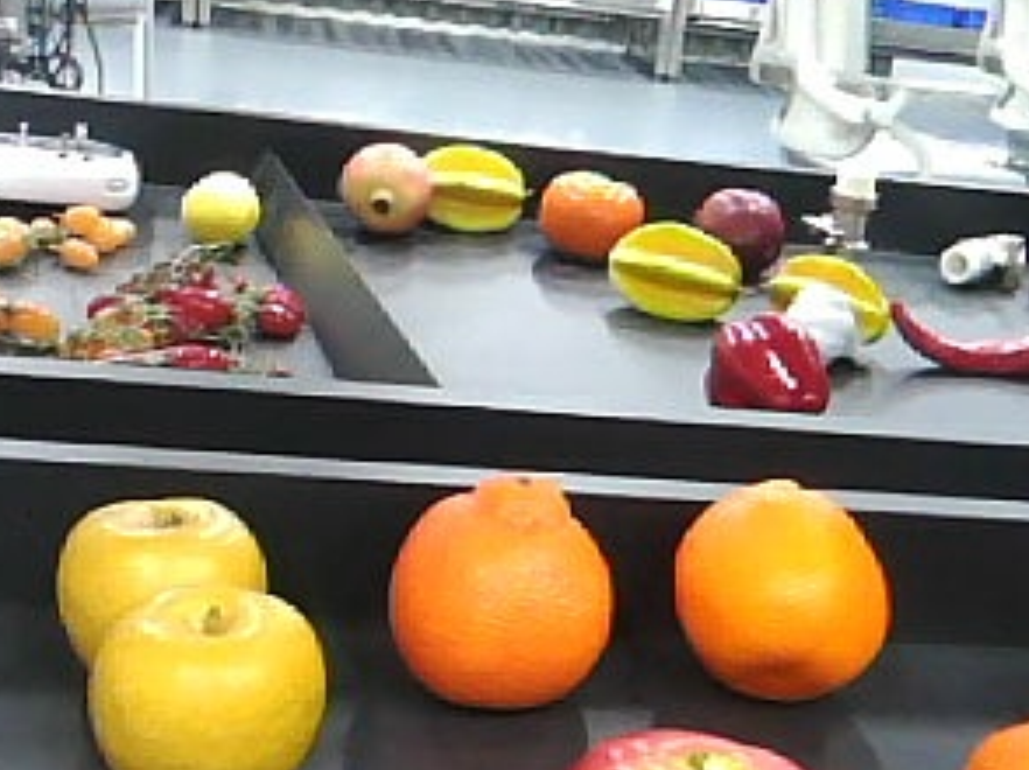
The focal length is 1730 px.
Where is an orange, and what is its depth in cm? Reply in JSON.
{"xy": [782, 589], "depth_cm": 73.0}
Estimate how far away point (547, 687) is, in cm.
71.2
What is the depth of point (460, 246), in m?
1.452
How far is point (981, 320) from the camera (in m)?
1.447
